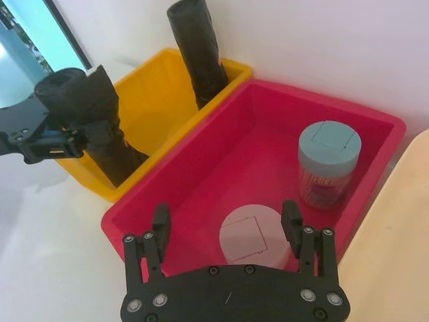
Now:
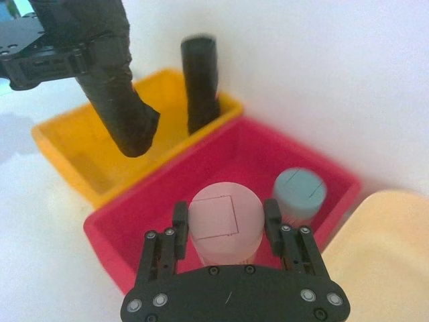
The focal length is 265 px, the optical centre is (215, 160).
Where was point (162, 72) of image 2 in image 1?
[161, 54]
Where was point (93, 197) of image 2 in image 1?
[108, 194]
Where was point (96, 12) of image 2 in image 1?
moved
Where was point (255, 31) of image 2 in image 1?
out of view
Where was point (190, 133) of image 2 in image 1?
[199, 110]
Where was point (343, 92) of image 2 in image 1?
[363, 17]
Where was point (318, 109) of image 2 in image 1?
[336, 47]
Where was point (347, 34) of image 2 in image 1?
out of view
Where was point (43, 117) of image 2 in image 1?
hidden
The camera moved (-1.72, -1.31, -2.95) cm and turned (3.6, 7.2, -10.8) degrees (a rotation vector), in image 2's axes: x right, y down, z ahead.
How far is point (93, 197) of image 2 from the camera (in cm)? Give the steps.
Same point in image 1: (108, 194)
Lens distortion: small
With the camera's turn undone = (108, 194) rotated by (-3.6, -7.2, 10.8) degrees = (60, 188)
Parallax in x = 60 - 93 = -33 px
Pixels from centre = 60 - 215 = -155 px
Depth = (focal length * move right - pixels from centre * move ahead) / parallax = (265 * (-1.72) - (-155) * (-2.95)) / (-33) = (-455.8 - 457.25) / (-33) = -913.05 / (-33) = 27.7 cm
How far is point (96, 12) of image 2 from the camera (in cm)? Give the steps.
Same point in image 1: it moved, so can't triangulate
Depth by eye ~ 17.6 cm
